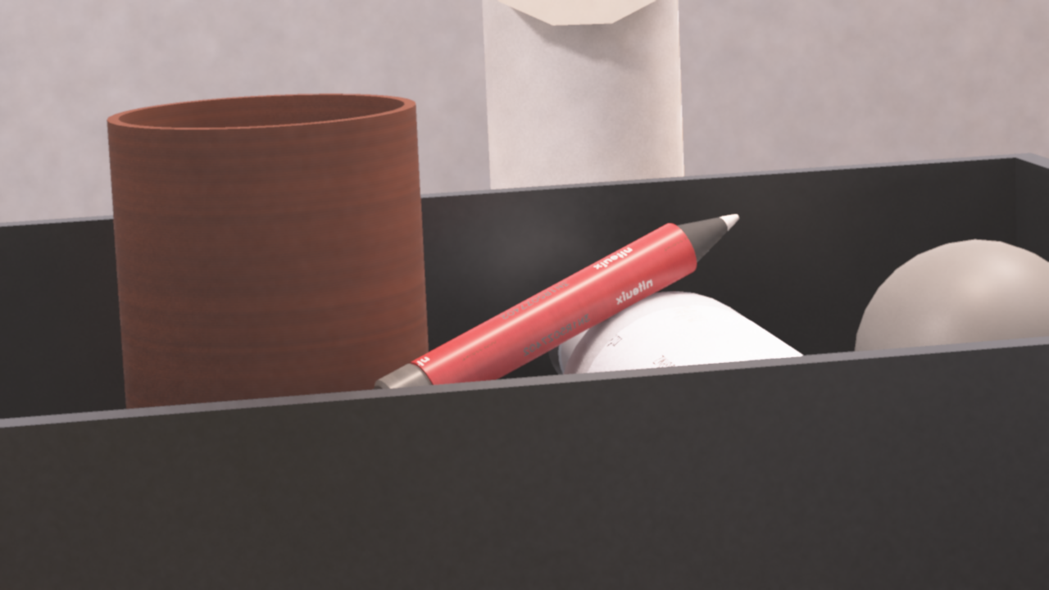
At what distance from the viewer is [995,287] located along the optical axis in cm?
77.3

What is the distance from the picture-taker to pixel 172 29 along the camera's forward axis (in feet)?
12.767

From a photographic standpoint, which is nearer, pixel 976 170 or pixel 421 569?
pixel 421 569

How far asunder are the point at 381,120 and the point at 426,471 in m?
0.176

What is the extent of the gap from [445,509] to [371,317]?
0.535ft

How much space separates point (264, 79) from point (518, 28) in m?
2.986

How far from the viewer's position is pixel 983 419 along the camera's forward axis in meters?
0.621

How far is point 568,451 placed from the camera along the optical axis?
1.986ft

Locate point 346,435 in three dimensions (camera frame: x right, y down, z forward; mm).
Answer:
(-36, 29, 596)

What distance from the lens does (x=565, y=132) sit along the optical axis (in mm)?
968

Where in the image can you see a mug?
[266,246]

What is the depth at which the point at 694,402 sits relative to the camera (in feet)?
1.997

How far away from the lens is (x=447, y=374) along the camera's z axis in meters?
0.741

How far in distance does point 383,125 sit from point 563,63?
0.215 metres

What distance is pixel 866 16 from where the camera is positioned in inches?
161.20

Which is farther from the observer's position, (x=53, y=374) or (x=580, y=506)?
(x=53, y=374)

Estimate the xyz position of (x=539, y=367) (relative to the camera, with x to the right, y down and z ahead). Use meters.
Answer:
(0.005, 0.022, 0.904)

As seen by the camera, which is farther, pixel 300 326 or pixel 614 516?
pixel 300 326
